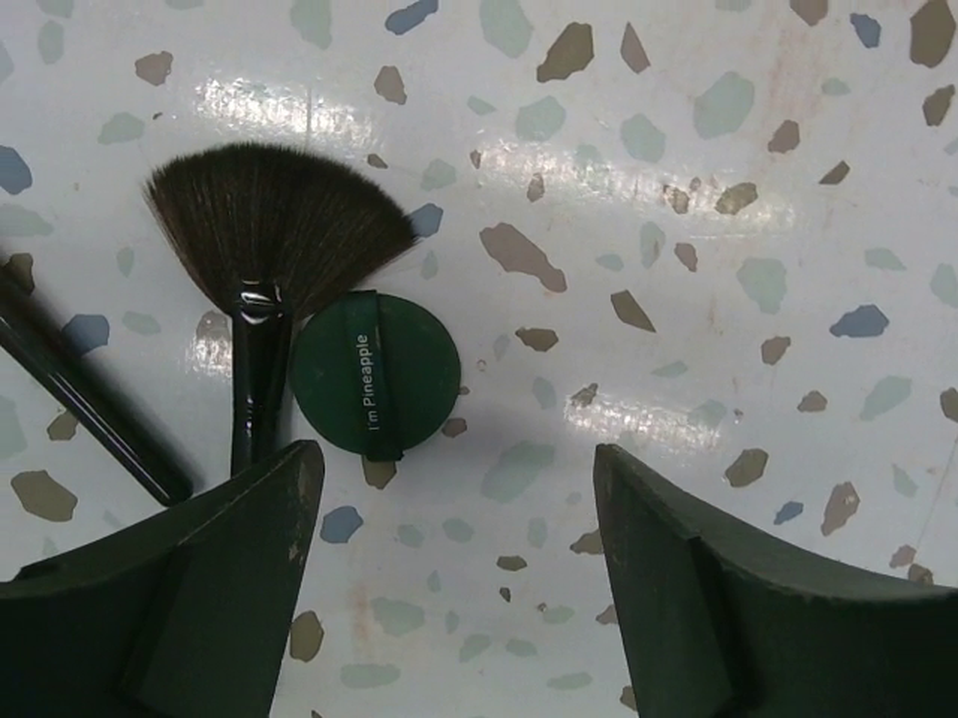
**Shove the dark green disc @ x=374, y=374 toward the plain brush @ x=90, y=404: does it go left or right in this picture?**
left

**If one arm comes in from the left edge of the photo and another from the right, which arm is nearer to the plain brush @ x=90, y=404, left or right?**
left

**Zoomed in at the bottom of this image and scrolling up, which of the plain brush @ x=90, y=404 or the fan brush @ x=270, y=253 comes into view first?**
the plain brush

